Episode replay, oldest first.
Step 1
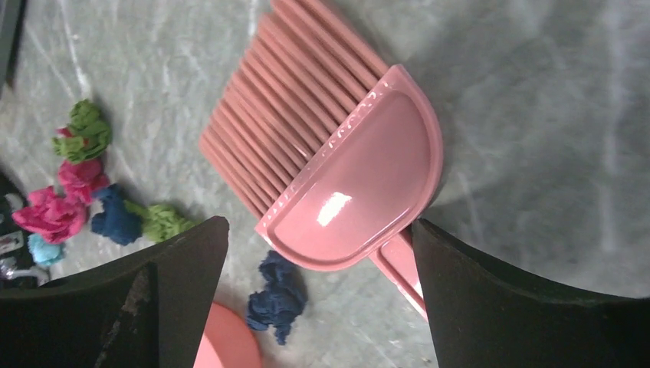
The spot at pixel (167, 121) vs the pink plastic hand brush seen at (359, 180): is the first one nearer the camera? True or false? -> False.
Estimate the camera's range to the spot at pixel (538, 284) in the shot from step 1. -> 7.6 cm.
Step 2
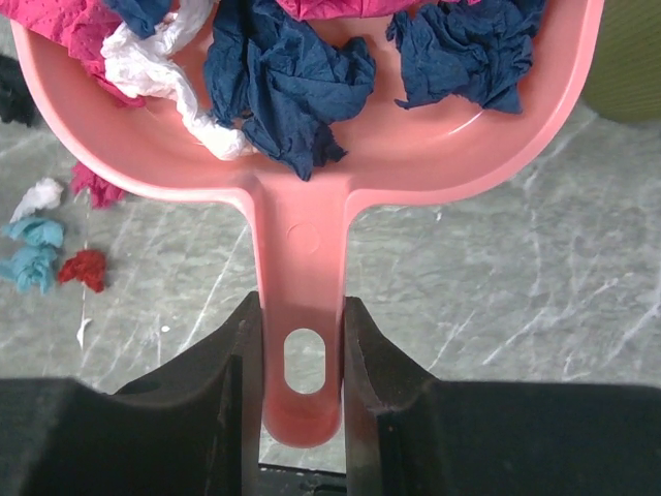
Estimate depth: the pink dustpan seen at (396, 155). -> 13.6 cm.
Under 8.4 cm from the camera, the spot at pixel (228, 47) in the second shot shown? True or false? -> False.
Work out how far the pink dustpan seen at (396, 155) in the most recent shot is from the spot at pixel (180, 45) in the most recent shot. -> 6.9 cm.
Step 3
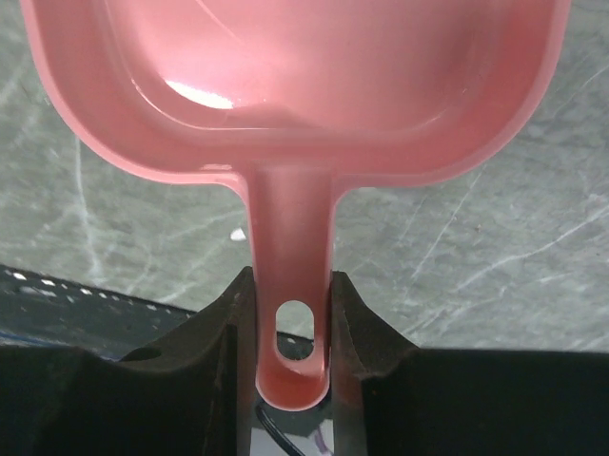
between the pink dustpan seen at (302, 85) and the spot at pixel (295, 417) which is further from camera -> The spot at pixel (295, 417).
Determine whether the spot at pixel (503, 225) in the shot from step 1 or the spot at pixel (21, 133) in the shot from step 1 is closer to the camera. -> The spot at pixel (503, 225) in the shot from step 1.
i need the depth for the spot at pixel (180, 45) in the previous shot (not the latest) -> 12.3 cm.
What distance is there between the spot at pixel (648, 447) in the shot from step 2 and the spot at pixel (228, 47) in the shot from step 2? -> 12.4 cm.
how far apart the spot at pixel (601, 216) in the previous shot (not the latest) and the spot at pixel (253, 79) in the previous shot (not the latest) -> 42.1 cm.
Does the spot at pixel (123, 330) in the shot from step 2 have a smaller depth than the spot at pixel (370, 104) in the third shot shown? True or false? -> False.
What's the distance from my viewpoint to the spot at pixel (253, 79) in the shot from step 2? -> 11.8 cm.
